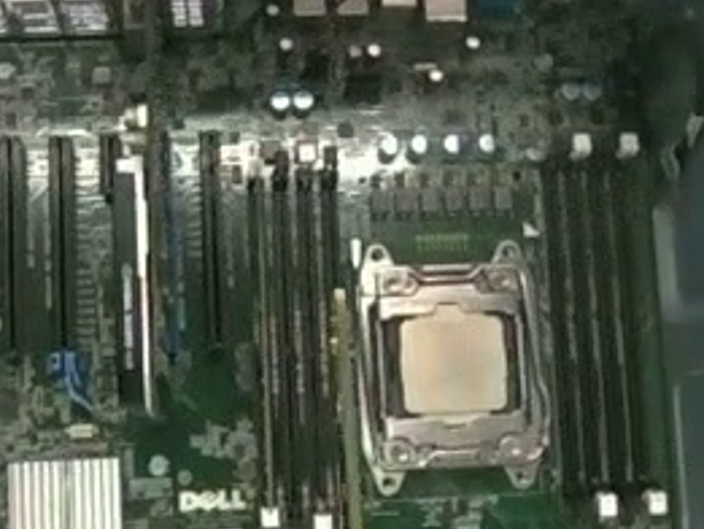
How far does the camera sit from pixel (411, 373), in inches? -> 17 in
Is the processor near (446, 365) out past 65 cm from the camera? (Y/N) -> N
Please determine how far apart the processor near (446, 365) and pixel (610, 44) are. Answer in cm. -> 16 cm
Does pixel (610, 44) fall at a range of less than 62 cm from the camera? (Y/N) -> Y
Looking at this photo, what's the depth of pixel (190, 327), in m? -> 0.43 m
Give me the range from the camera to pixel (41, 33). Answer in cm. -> 44 cm
